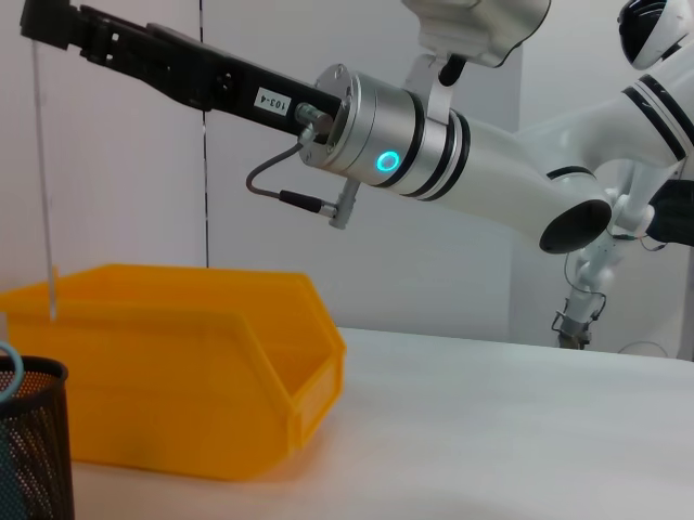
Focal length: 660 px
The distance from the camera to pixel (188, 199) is 83.9 cm.
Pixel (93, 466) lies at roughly 46.1 cm from the camera.
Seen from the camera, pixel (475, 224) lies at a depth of 80.3 cm.
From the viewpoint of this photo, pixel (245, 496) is 42.2 cm away.
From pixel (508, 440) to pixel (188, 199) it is 50.8 cm.
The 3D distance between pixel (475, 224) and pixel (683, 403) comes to 30.5 cm.
